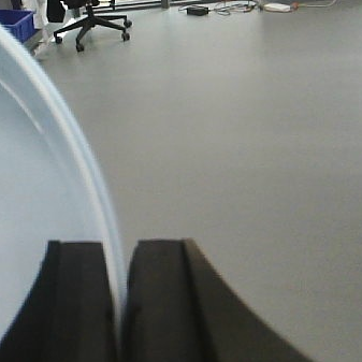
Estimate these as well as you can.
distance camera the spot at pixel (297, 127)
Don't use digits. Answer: Two hundred twenty-seven centimetres.
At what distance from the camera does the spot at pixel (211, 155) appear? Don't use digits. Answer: Two hundred fifteen centimetres.
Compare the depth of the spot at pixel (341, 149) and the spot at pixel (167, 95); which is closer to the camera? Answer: The spot at pixel (341, 149).
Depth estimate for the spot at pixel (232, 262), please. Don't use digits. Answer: One hundred sixty-one centimetres.
